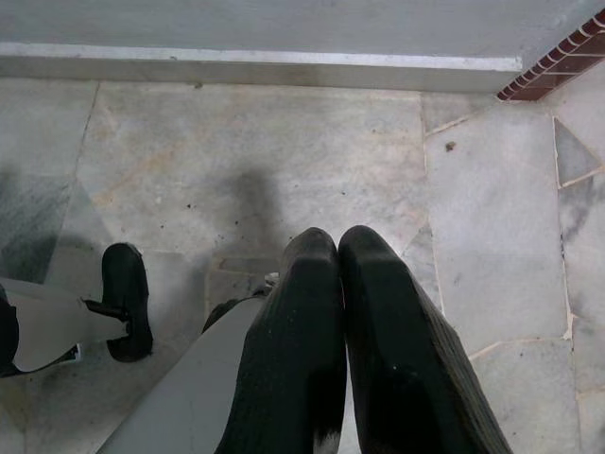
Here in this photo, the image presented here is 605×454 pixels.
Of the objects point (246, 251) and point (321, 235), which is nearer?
point (321, 235)

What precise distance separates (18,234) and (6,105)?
23.4 centimetres

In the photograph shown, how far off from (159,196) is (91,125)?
0.587ft

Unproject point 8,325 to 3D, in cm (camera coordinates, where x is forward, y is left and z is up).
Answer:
(34.1, 26.3, -9.1)

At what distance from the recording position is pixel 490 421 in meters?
0.058

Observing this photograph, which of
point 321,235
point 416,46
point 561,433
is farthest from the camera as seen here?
point 561,433

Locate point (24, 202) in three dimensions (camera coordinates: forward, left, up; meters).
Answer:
(0.689, 0.504, 0.038)

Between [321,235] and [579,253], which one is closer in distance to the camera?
[321,235]

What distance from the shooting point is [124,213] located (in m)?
0.675

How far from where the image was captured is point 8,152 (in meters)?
0.692

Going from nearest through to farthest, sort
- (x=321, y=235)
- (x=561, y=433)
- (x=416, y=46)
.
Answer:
1. (x=321, y=235)
2. (x=416, y=46)
3. (x=561, y=433)

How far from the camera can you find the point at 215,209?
668mm

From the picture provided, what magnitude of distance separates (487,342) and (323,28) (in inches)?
21.95

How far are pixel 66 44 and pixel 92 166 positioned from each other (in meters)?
0.198

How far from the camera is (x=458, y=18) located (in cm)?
46.9

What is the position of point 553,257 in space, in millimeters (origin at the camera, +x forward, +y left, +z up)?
(647, -425, -58)

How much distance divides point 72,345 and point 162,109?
412mm

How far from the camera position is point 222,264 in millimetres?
661

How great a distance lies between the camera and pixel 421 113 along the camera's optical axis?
2.150ft

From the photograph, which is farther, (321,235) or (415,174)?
(415,174)

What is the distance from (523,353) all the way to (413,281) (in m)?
0.702

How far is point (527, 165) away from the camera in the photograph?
653 millimetres

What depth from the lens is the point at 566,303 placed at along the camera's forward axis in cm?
64.3
